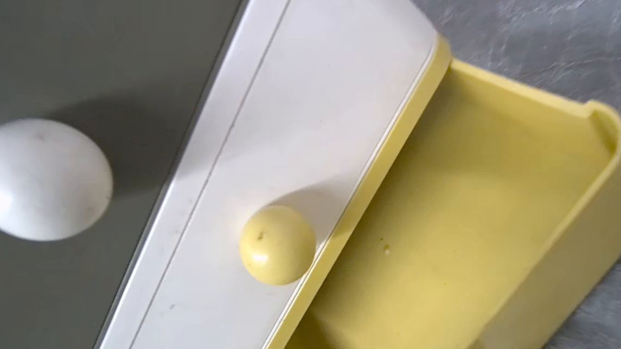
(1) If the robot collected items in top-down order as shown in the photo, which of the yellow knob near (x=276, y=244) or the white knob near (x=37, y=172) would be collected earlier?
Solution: The white knob
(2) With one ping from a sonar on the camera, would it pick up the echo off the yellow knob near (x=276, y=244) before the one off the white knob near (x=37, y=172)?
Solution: No
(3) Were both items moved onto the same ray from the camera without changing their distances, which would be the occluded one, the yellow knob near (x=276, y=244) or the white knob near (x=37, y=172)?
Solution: The yellow knob
